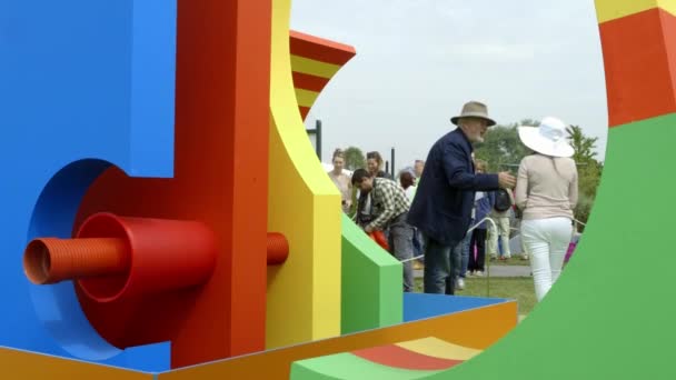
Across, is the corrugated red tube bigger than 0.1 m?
yes

